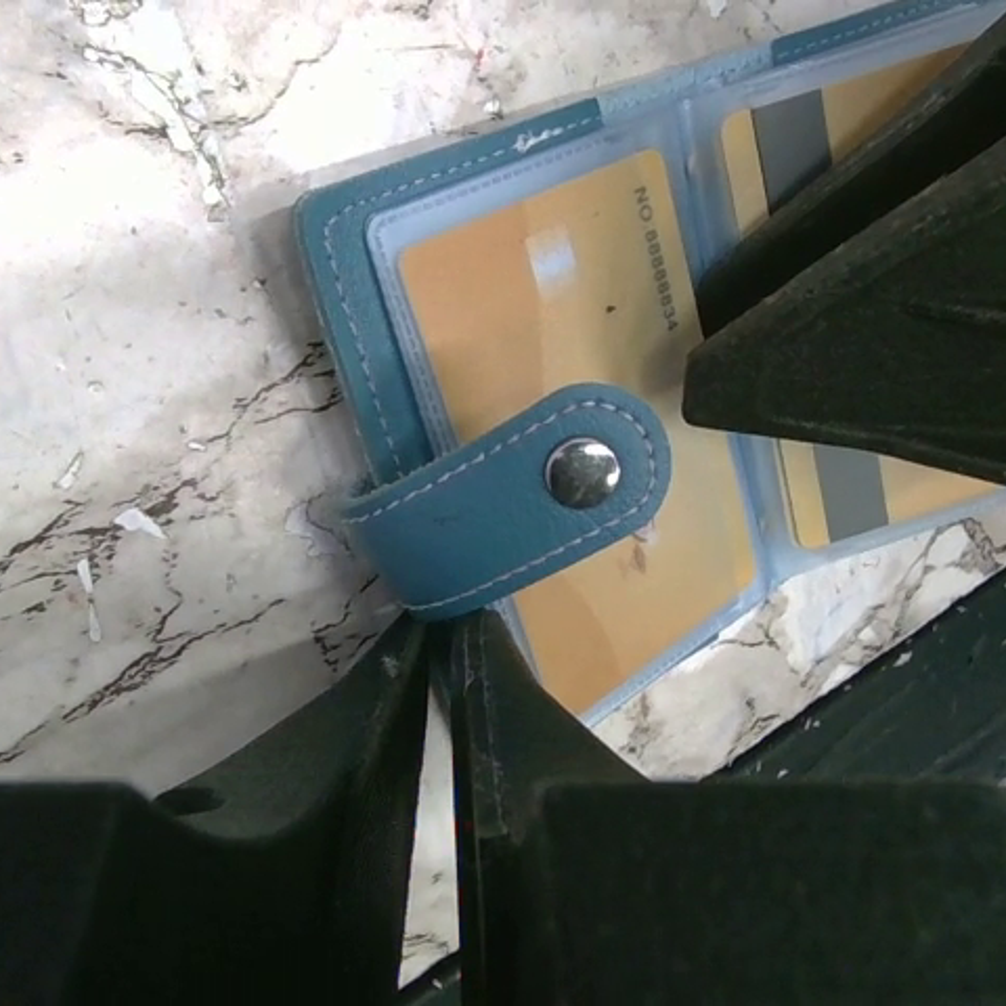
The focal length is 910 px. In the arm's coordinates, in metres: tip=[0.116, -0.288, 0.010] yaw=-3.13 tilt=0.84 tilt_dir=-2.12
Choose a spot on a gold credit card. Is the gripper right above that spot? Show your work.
Gold credit card: at (545, 288)
Spot straight below the gripper: (427, 620)
Error right in the picture: about 0.017 m
Error up in the picture: about 0.055 m
Picture right, in the arm's axes = (cos(yaw), sin(yaw)) = (cos(-3.13), sin(-3.13)) = (-1.000, -0.012)
Picture up, in the arm's axes = (-sin(yaw), cos(yaw)) = (0.012, -1.000)
Move = error right * picture right + error up * picture up = 0.017 * (-1.000, -0.012) + 0.055 * (0.012, -1.000) = (-0.016, -0.055) m
Goal = tip + move = (0.116, -0.288) + (-0.016, -0.055) = (0.100, -0.343) m
Distance to move = sqrt((-0.016)^2 + (-0.055)^2) = 0.057 m
Lined up (within 0.02 m)? 0.057 >= 0.02, so no
